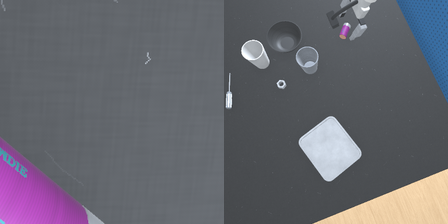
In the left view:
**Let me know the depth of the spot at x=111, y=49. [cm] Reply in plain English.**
The camera sees the spot at x=111, y=49 at a depth of 12.8 cm.

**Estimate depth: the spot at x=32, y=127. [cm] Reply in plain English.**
Along the camera's viewing axis, the spot at x=32, y=127 is 12.8 cm out.

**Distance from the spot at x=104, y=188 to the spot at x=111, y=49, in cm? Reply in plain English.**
The distance separating the spot at x=111, y=49 and the spot at x=104, y=188 is roughly 3.8 cm.

